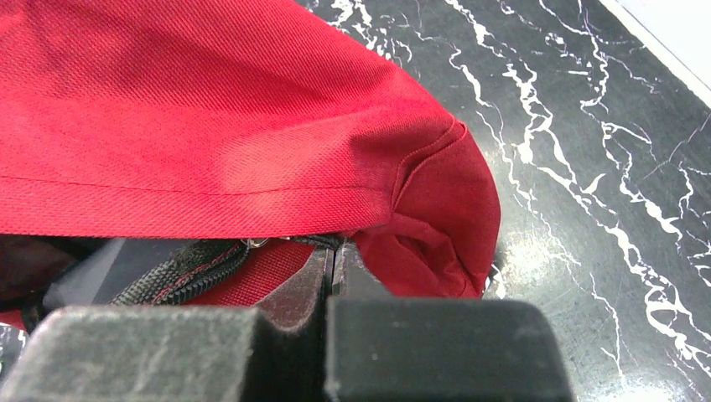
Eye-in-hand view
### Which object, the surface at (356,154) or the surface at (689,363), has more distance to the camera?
The surface at (689,363)

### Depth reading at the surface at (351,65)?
0.149 metres

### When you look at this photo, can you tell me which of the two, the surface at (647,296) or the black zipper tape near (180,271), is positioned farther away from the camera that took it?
The surface at (647,296)

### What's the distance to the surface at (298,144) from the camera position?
0.140 metres

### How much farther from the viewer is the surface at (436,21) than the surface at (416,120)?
0.291 metres

